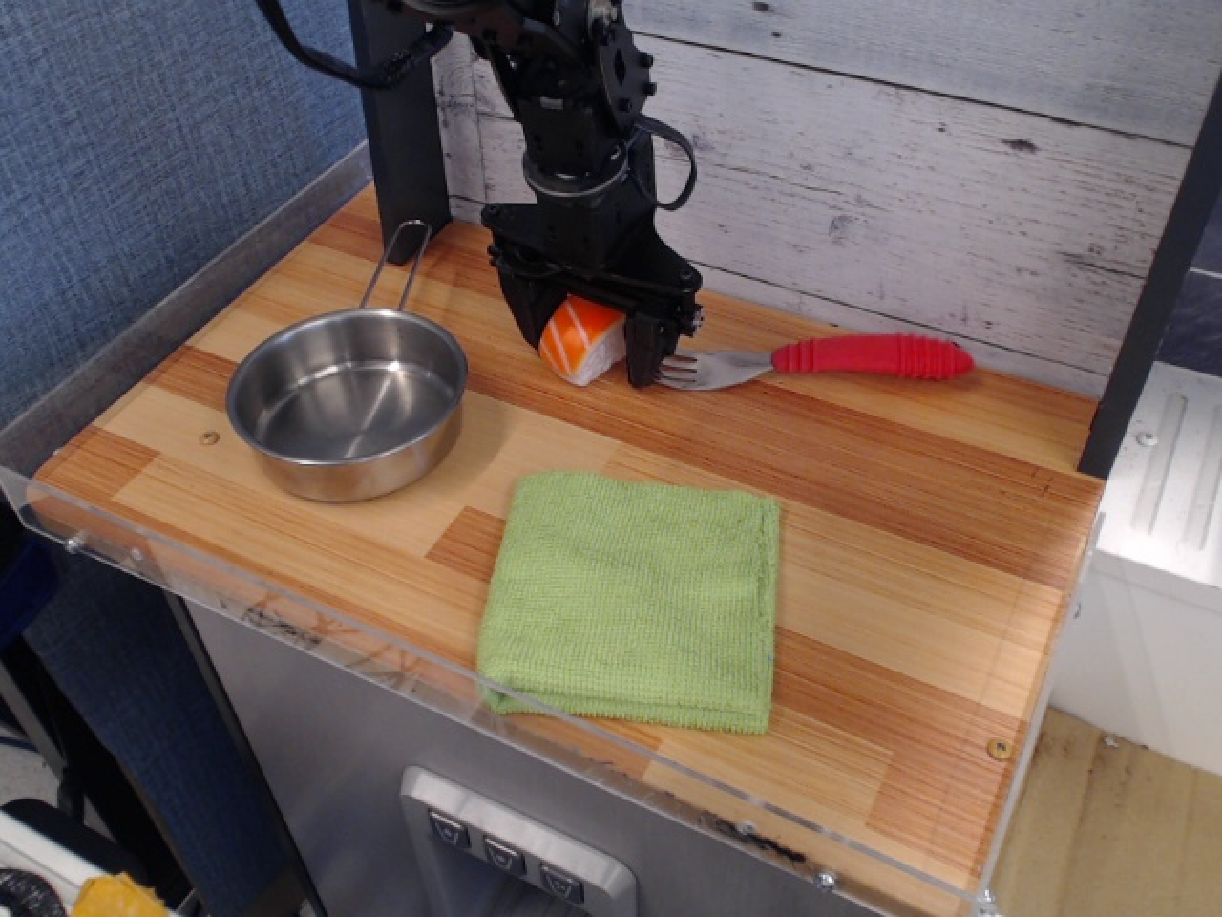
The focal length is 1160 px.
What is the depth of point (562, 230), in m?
0.46
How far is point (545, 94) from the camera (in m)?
0.41
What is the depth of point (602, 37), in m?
0.38
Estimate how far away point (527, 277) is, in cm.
49.6
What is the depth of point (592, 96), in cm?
40.5
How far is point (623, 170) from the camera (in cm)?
43.6
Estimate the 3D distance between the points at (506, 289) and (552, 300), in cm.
3.1
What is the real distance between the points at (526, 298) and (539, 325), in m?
0.02
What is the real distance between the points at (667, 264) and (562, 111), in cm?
8.2
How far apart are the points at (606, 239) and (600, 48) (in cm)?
9.1
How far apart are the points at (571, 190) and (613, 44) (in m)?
0.06
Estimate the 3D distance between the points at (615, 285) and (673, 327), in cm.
3.1
